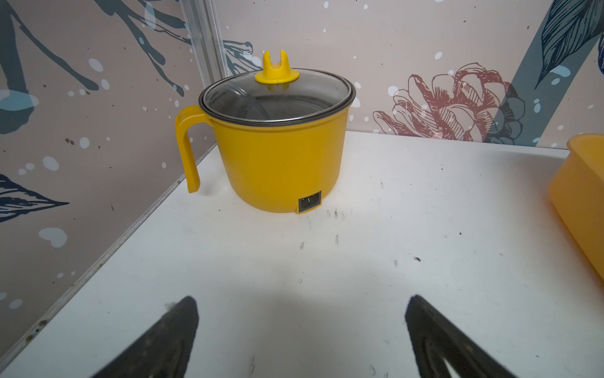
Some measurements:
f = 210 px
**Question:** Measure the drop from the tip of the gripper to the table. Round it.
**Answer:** 10 centimetres

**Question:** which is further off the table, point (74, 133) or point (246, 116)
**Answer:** point (246, 116)

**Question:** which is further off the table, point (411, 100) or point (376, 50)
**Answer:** point (376, 50)

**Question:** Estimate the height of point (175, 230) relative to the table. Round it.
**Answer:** 0 centimetres

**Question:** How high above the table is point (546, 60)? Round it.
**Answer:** 11 centimetres

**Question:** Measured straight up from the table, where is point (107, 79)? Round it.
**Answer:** 13 centimetres

